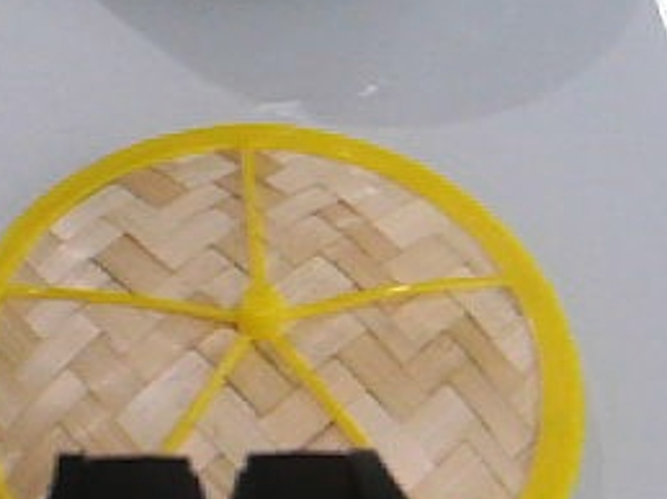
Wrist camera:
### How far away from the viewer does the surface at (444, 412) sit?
42.5 cm

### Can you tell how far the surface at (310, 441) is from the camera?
40.8 cm

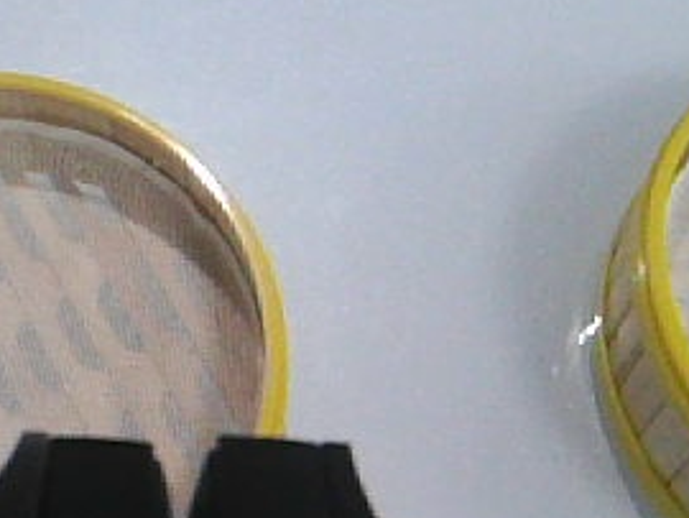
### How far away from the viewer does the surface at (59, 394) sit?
42.9 cm

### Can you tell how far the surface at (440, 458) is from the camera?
44.9 cm

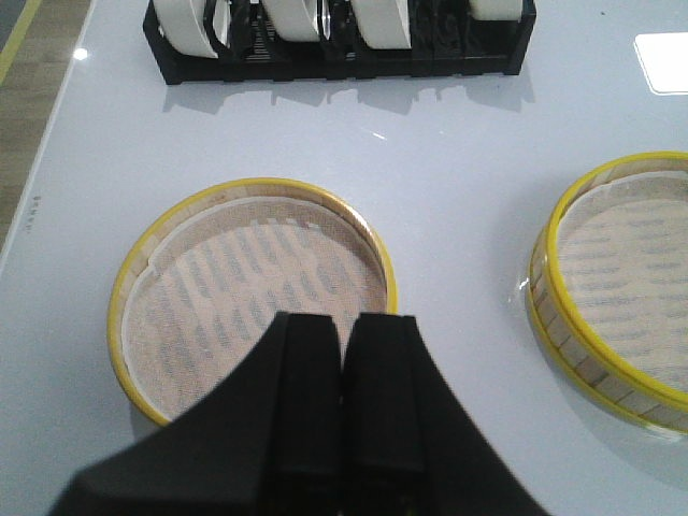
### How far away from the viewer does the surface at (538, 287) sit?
42.0 cm

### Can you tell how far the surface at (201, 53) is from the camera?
57.7 cm

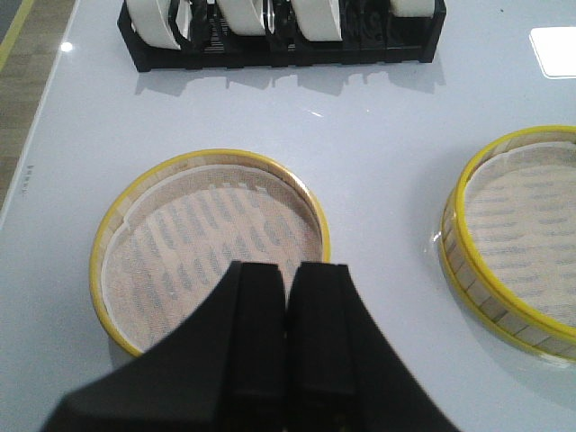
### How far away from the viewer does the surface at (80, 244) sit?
48.5 cm

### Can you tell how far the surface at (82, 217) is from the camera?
50.2 cm

